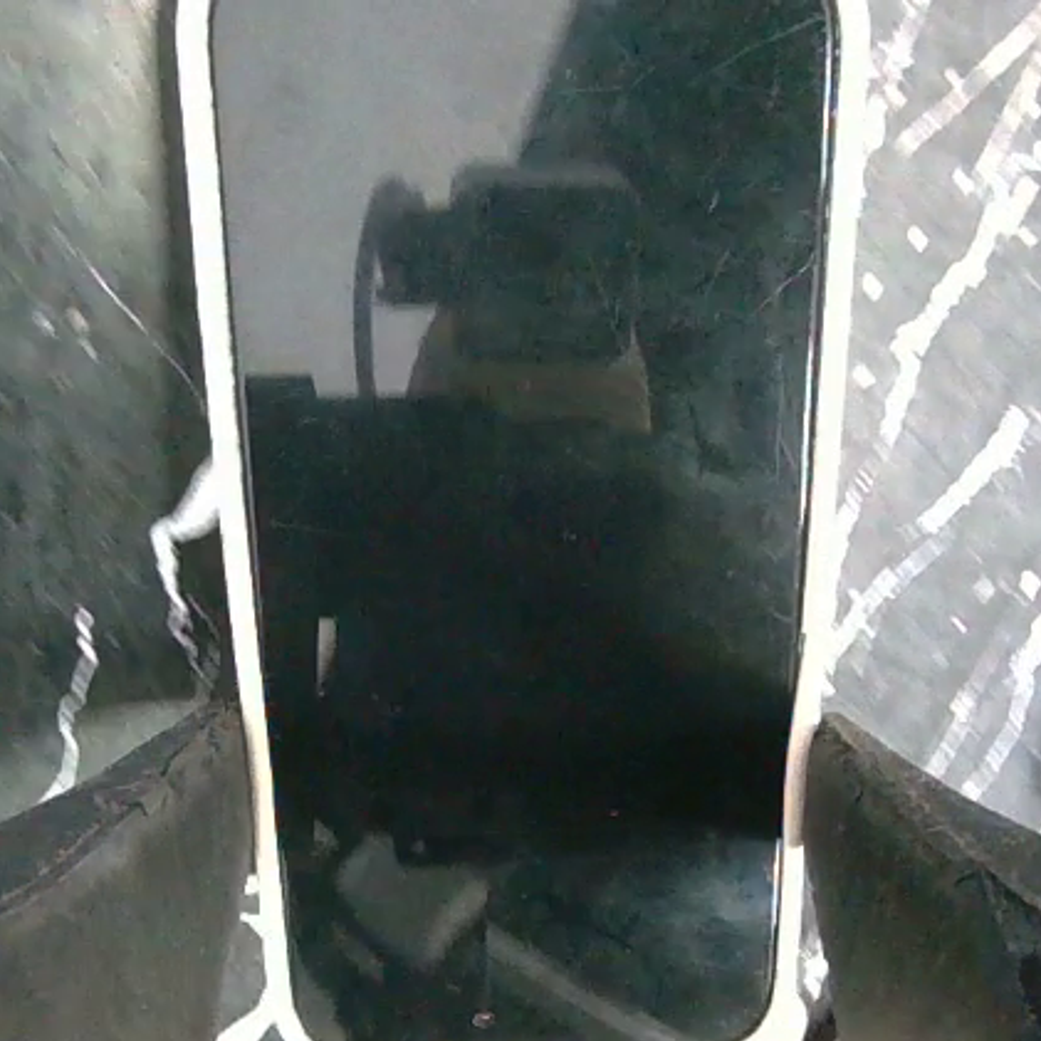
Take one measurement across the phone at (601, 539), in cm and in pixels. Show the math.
Physical size: about 7.3 cm
Endpoints: (221, 539), (814, 539)
Size in pixels = 814 - 221 = 593 px
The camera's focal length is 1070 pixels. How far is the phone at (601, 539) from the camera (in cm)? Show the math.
Depth = focal length * physical size / size in pixels = 1070 * 7.3 / 593 = 13.2 cm
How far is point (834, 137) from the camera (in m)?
0.122
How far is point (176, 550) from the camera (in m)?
0.147
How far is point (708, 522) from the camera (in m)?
0.133
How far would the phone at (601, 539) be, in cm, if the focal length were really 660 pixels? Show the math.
Depth = focal length * physical size / size in pixels = 660 * 7.3 / 593 = 8.1 cm
